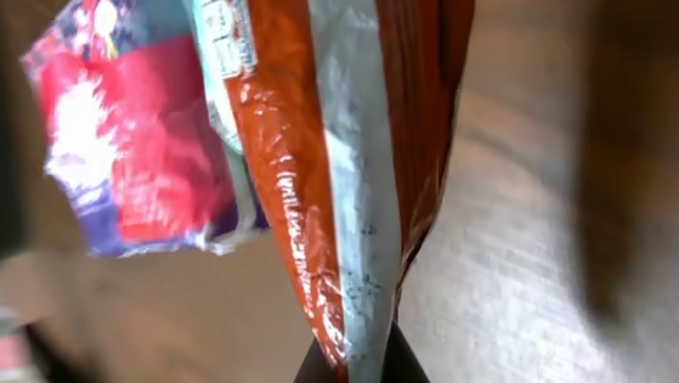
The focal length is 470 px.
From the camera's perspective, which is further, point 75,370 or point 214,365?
point 75,370

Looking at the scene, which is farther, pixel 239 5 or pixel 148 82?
pixel 148 82

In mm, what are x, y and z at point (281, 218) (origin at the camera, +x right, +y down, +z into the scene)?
(-9, 4, 69)

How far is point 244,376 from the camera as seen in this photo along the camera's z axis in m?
0.289

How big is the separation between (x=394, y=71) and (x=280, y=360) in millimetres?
228

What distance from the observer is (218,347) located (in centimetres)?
30.3

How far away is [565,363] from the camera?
15.0 cm

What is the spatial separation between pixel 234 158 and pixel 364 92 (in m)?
0.138

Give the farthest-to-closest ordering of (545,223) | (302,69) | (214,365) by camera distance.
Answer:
(214,365) → (545,223) → (302,69)

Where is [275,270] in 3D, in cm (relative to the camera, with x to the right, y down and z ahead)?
(-3.3, 4.1, 24.2)

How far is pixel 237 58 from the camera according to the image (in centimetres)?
6.6

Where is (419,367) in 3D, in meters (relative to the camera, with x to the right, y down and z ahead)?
(0.012, 0.027, 0.071)

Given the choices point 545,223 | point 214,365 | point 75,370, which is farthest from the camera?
point 75,370

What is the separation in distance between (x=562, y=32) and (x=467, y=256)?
0.079 m

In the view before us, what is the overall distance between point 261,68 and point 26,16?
437mm

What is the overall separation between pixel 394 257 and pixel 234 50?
0.123ft

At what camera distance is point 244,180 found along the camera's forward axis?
19.6 cm

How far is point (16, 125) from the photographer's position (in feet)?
1.579

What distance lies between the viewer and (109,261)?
0.396 m

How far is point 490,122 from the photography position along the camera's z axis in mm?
148

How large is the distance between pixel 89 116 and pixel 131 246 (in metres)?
0.063

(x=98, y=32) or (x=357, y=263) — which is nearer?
(x=357, y=263)

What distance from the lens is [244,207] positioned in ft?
0.646
